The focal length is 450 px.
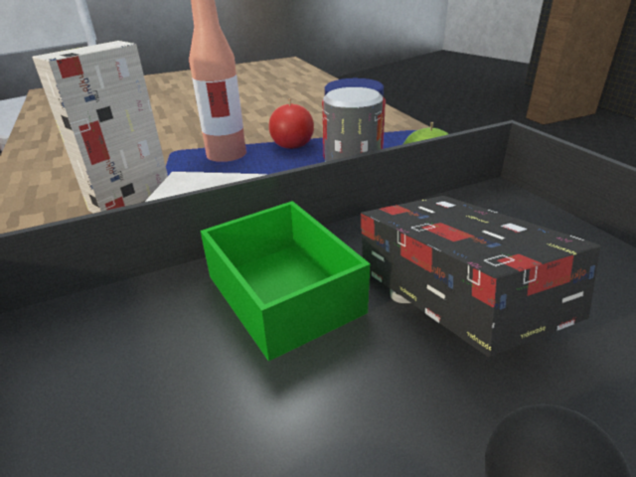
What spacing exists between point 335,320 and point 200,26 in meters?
0.428

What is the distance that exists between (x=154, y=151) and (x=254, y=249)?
21.5 centimetres

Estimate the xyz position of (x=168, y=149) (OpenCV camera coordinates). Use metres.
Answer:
(-0.236, -0.140, 0.704)

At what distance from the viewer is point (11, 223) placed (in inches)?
20.80

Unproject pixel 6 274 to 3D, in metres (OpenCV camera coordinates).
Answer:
(-0.264, 0.031, 0.378)

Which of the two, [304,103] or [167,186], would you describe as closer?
[167,186]

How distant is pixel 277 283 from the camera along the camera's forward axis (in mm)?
410

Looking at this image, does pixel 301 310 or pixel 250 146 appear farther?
pixel 250 146

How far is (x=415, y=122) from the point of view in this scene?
2.527ft

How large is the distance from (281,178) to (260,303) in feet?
0.550

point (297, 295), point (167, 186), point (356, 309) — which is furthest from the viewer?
point (167, 186)

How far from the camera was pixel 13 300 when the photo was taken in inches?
15.40

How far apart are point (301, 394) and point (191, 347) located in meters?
0.100

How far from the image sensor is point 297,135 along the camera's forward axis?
0.651 m

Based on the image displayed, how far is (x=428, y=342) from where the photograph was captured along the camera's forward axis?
13.72 inches

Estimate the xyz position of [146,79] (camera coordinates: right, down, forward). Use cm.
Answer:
(-41.7, -38.8, 108.5)

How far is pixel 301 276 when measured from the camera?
16.41 inches

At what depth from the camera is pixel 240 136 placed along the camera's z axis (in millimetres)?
652

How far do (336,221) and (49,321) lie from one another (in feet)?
0.959

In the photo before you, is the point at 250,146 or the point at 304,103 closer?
the point at 250,146

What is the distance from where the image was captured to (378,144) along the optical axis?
509 mm

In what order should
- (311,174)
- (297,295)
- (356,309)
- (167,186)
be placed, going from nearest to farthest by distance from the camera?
(297,295)
(356,309)
(311,174)
(167,186)

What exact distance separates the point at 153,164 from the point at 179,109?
0.364 meters
